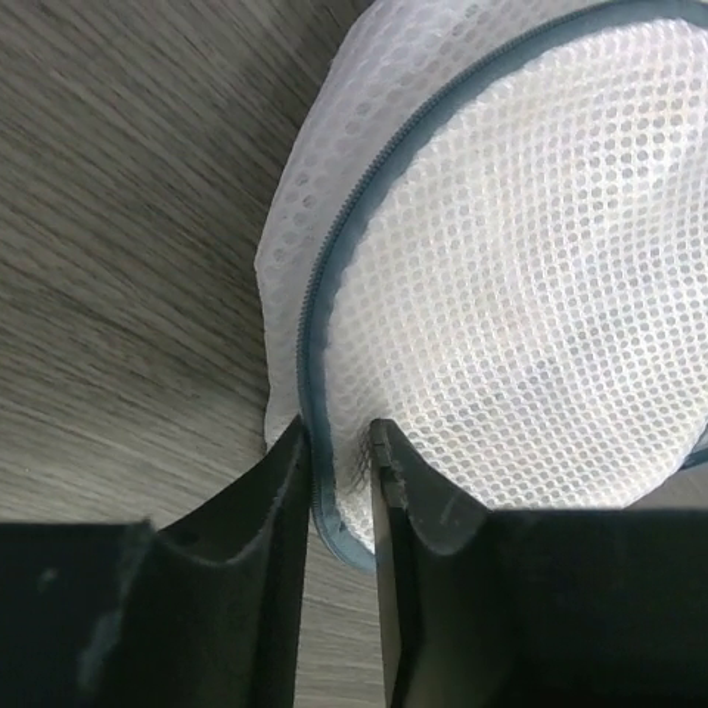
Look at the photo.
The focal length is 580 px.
the laundry bag at (545, 247) side relative to gripper (left/right): right
the laundry bag at (545, 247) camera depth (inches): 6
